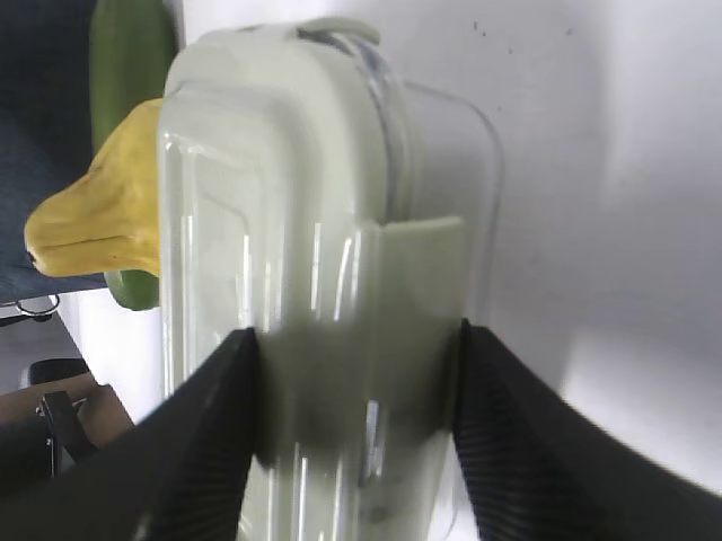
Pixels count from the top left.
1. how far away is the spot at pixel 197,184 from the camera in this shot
11.9 centimetres
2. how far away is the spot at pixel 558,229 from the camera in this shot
12.6 centimetres
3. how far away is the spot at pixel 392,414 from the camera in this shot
9.5 centimetres
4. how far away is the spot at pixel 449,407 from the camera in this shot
11.0 centimetres
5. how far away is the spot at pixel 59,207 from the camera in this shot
19.5 centimetres
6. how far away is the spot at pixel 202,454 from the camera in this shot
7.6 centimetres
